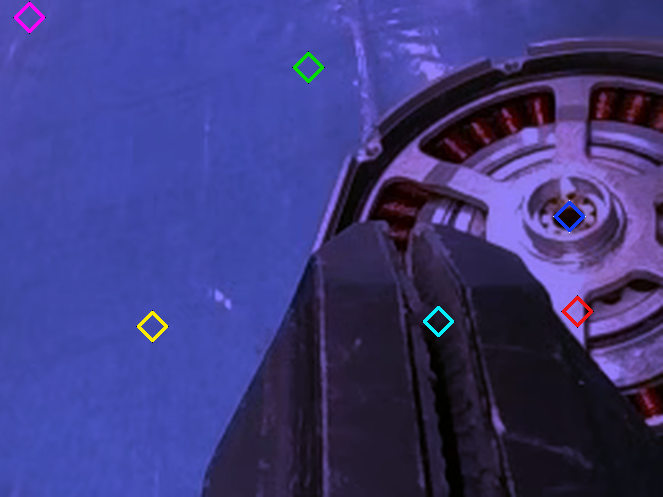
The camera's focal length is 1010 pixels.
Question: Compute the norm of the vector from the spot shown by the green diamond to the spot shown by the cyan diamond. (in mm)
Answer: 199

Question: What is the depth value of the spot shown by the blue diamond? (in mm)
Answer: 184

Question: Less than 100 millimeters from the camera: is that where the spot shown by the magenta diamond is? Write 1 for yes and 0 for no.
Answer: 0

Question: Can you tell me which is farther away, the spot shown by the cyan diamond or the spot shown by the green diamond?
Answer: spot shown by the green diamond

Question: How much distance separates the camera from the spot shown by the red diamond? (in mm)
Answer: 171

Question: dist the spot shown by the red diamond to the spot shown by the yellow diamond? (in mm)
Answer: 105

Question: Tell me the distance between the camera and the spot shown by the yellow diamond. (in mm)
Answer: 236

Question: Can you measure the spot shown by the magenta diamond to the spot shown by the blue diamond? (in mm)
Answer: 216

